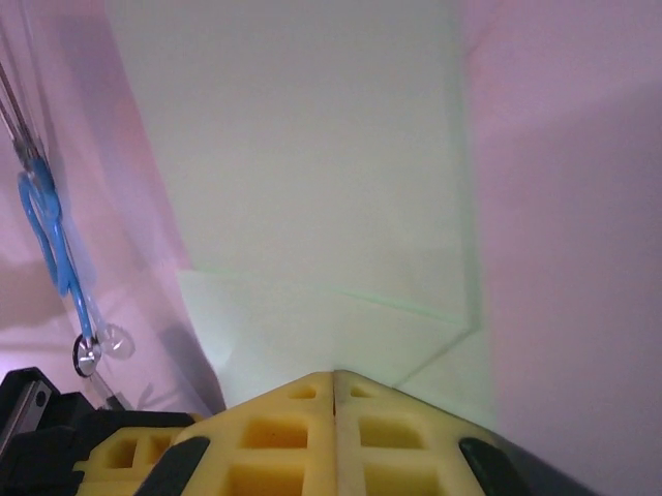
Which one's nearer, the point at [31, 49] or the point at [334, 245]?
The point at [334, 245].
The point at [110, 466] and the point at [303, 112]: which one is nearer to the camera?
The point at [303, 112].
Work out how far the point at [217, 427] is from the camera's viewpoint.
6.7 cm.
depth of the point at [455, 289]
6.1 cm.
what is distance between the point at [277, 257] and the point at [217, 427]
4.2 cm.
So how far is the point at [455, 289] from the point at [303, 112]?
4.0 cm.
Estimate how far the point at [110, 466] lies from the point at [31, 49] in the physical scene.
22.1 cm.
